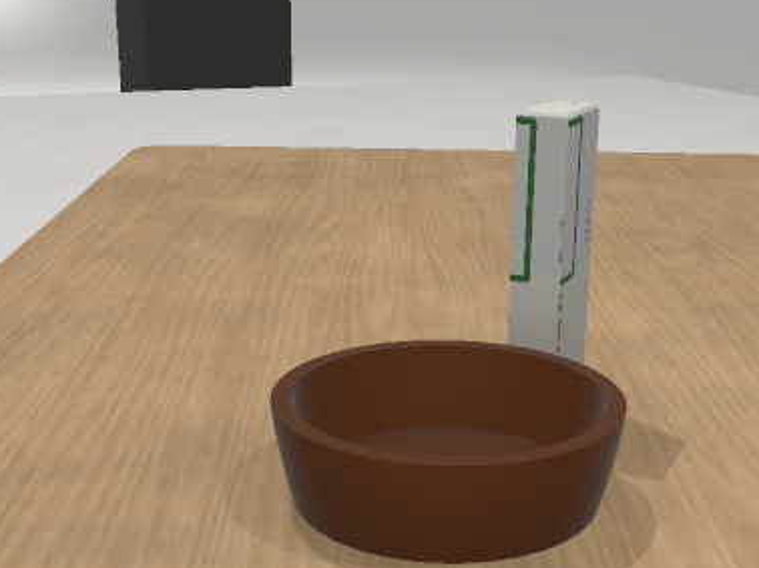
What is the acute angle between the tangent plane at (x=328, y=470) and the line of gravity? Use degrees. 8 degrees
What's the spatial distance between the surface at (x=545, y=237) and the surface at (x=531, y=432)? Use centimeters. 4.1 centimetres
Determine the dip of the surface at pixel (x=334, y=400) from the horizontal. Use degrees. 80 degrees
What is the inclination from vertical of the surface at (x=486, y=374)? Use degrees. 9 degrees
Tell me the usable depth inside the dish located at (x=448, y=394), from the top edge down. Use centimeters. 1.7 centimetres
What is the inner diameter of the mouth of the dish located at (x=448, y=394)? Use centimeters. 6.0 centimetres
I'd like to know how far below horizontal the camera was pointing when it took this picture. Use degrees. 15 degrees
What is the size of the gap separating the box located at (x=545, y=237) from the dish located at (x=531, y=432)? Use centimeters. 0.6 centimetres
